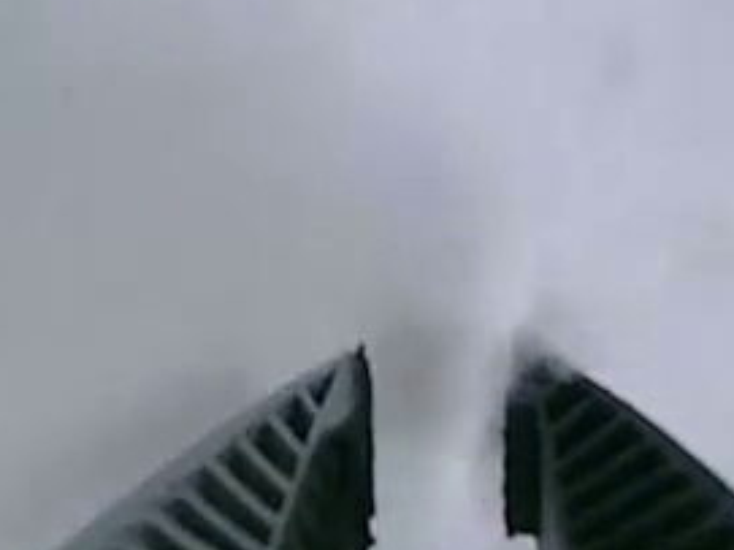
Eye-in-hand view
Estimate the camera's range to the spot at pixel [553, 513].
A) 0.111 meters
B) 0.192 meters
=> A) 0.111 meters
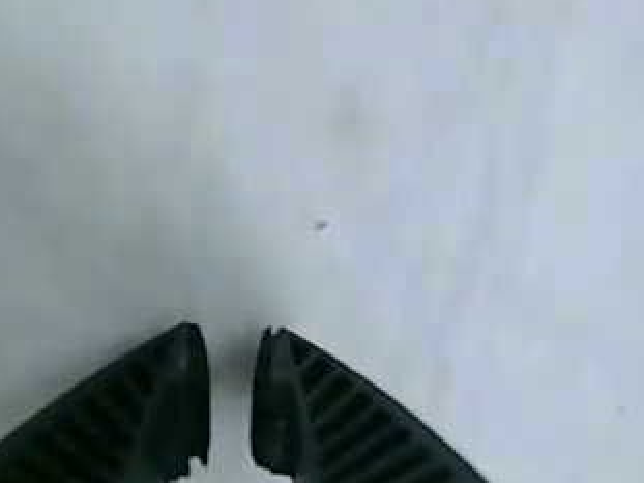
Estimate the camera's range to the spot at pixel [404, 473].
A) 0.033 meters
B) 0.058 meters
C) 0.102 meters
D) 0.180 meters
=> C) 0.102 meters
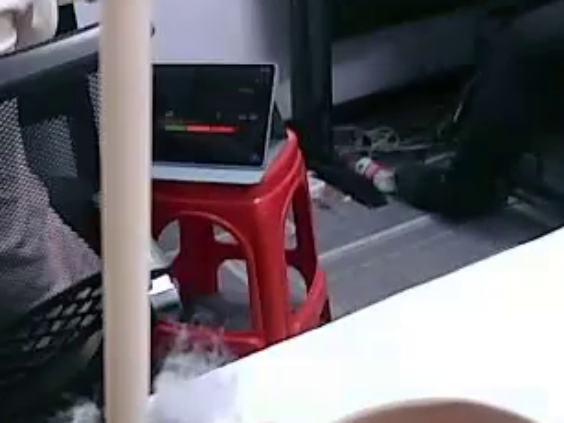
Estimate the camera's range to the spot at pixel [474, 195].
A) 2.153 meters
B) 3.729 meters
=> A) 2.153 meters
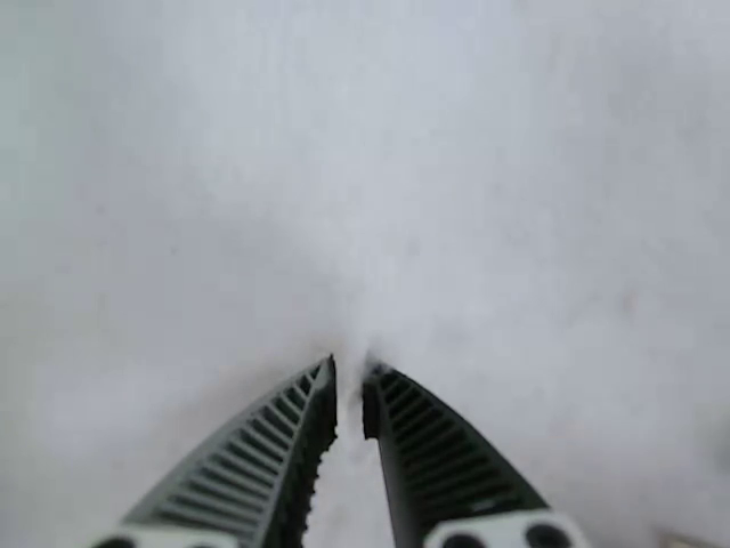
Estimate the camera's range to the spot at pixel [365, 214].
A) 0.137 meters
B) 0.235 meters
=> A) 0.137 meters
